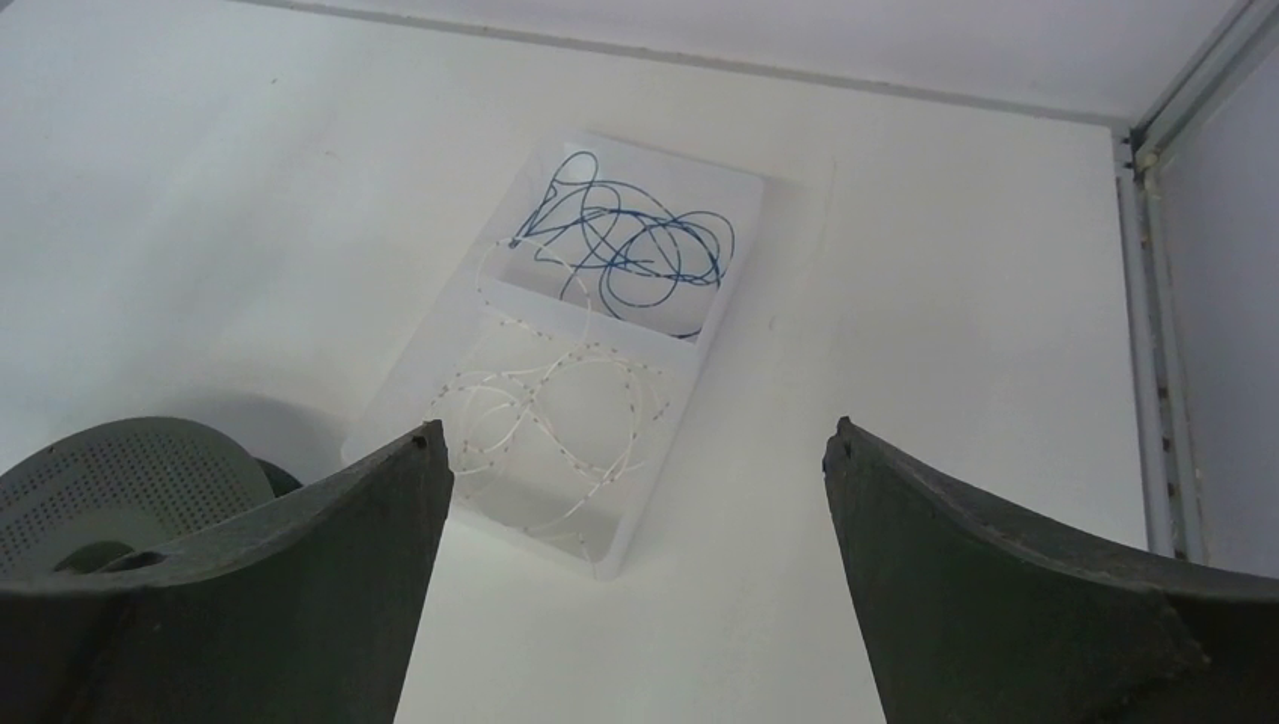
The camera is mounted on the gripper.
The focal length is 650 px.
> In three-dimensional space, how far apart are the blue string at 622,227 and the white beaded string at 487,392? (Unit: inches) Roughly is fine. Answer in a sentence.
I'd say 7 inches.
